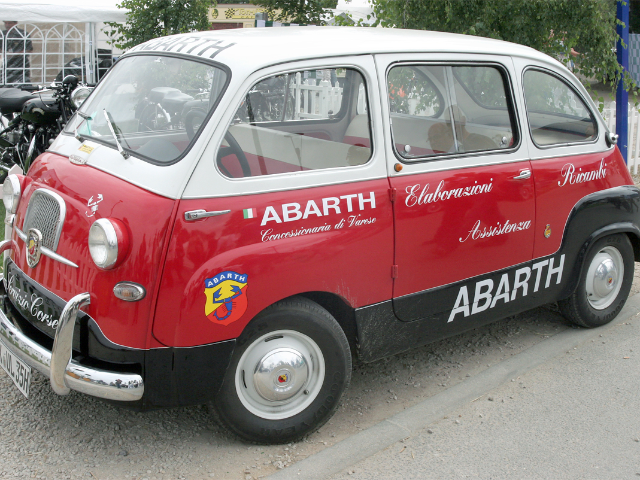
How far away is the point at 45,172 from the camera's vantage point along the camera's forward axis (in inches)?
134

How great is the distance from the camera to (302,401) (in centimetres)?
326

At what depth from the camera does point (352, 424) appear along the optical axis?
3.51 metres

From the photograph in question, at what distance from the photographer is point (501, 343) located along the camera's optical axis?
14.9ft

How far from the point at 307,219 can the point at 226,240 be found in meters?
0.45

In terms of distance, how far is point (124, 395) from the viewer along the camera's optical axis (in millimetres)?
2753

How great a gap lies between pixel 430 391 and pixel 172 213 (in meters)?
2.03

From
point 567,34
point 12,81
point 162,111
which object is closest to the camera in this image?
point 162,111

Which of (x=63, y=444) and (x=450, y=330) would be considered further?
(x=450, y=330)

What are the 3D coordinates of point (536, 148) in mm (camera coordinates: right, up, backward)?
(1380, 582, -4069)

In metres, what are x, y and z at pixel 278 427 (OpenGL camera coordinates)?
(-0.21, -0.94, -3.20)

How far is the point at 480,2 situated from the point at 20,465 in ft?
20.6

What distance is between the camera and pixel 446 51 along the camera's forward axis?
146 inches

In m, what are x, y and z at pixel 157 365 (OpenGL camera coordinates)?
(-0.72, -0.55, -2.78)

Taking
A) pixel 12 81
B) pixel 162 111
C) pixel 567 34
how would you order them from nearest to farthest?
1. pixel 162 111
2. pixel 567 34
3. pixel 12 81

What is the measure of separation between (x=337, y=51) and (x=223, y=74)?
2.02ft

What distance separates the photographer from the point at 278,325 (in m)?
3.05

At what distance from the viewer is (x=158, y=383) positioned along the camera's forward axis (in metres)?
2.82

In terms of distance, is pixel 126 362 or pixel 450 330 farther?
pixel 450 330

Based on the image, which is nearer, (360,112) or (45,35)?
(360,112)

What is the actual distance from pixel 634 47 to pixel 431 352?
21998 millimetres

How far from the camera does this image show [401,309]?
353 centimetres

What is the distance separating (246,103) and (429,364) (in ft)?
7.12
